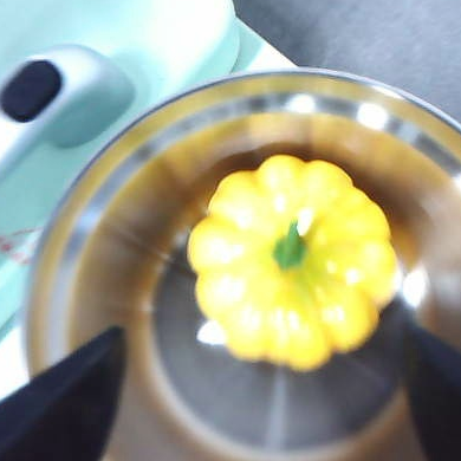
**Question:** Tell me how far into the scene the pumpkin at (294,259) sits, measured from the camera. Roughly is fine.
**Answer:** approx. 18 cm

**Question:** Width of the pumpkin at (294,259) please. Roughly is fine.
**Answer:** approx. 7 cm

